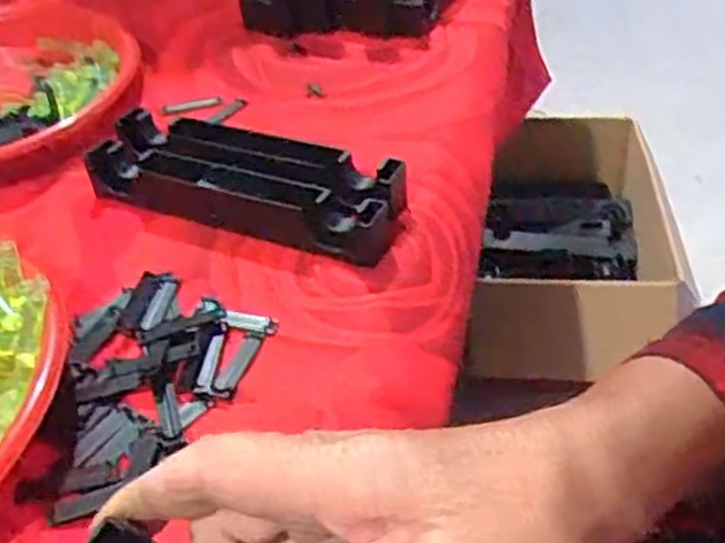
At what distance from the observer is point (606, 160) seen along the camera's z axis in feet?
4.223

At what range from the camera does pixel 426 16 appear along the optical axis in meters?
0.709

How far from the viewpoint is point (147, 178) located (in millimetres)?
502

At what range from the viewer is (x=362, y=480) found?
0.227 meters

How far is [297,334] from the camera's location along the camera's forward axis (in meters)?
0.429

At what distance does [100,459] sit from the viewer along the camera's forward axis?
0.372 metres

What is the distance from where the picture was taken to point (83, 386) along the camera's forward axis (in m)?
0.406

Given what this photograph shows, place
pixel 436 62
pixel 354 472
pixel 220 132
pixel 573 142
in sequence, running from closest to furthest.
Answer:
pixel 354 472, pixel 220 132, pixel 436 62, pixel 573 142

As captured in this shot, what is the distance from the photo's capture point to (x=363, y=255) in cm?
46.9

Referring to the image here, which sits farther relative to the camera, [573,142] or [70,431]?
[573,142]

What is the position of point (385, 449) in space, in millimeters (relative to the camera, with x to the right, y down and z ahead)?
(6, 48, 231)

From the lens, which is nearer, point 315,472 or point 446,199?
point 315,472

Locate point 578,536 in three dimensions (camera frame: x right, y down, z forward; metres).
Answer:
(0.056, 0.069, 0.223)

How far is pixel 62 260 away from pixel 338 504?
30.6 centimetres

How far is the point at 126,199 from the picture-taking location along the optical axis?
20.22 inches

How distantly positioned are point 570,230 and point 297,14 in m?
0.646

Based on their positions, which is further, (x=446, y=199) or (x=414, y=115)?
(x=414, y=115)

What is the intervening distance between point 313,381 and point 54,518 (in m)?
0.128

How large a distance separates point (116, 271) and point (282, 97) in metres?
0.193

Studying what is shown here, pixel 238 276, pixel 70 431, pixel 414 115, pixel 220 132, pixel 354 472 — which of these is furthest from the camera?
pixel 414 115

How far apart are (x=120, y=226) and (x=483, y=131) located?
25.4 cm

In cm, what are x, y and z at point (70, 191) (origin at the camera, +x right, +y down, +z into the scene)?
(-18.2, -5.0, 52.6)

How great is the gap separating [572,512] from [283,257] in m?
0.278
